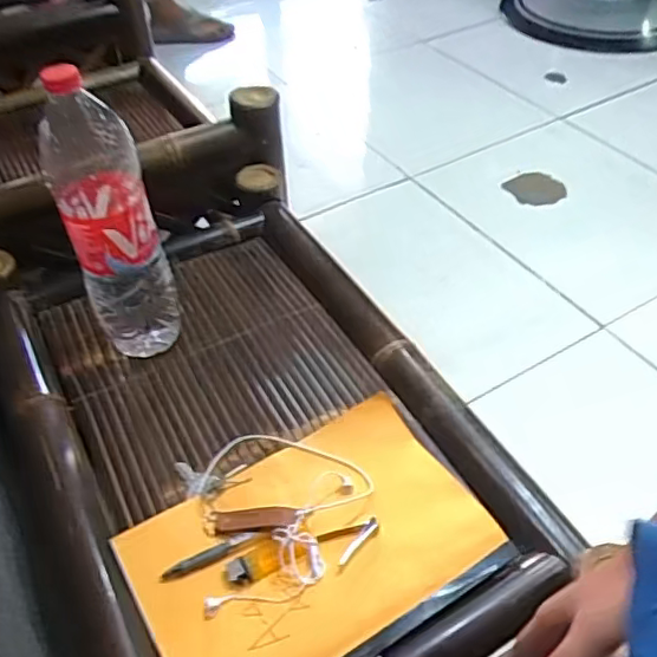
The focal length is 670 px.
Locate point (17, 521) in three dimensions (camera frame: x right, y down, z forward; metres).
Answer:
(-0.317, 0.197, 0.685)

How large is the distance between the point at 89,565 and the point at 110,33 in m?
0.908

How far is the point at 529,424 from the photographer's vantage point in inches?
48.61

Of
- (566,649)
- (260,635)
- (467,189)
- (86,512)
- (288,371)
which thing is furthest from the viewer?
(467,189)

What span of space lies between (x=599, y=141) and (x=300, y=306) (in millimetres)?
1316

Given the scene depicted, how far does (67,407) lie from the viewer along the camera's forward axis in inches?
27.64

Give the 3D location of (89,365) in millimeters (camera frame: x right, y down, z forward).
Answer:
(-265, 41, 746)

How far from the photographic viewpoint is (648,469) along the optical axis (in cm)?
125.3

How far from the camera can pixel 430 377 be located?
28.00 inches

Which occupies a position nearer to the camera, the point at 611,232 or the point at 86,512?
the point at 86,512

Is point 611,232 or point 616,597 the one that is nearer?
point 616,597

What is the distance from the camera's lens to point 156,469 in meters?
0.655

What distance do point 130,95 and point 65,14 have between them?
0.539ft

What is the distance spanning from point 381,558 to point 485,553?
0.297 feet

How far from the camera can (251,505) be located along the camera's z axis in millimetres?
612

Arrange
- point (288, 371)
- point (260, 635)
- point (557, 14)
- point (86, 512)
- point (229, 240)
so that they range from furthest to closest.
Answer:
point (557, 14) > point (229, 240) > point (288, 371) > point (86, 512) > point (260, 635)

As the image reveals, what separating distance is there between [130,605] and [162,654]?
0.050m

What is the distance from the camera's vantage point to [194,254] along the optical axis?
87.5 centimetres

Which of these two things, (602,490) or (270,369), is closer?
(270,369)

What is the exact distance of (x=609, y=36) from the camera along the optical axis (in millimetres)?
2095

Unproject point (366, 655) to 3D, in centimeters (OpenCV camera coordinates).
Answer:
(3.0, 25.7, 53.0)

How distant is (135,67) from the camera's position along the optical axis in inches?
47.86

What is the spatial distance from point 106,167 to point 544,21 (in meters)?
1.781
